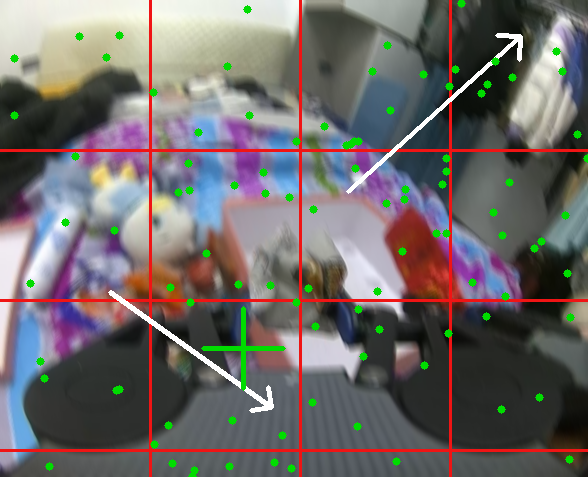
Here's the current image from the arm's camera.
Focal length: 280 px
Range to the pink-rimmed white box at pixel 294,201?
51.8 centimetres
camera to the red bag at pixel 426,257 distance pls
19.8 centimetres
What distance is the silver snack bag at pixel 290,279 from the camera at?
14.6 centimetres
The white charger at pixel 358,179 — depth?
90.5 centimetres
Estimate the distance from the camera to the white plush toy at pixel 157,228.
40.3 centimetres
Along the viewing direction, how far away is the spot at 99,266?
35.7 centimetres
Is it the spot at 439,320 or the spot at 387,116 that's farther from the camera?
The spot at 387,116
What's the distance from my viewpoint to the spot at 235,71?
169.0 centimetres
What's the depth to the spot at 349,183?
90.0 centimetres
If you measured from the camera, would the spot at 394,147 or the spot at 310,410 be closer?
The spot at 310,410
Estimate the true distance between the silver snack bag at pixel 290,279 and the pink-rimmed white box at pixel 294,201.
38.1 centimetres
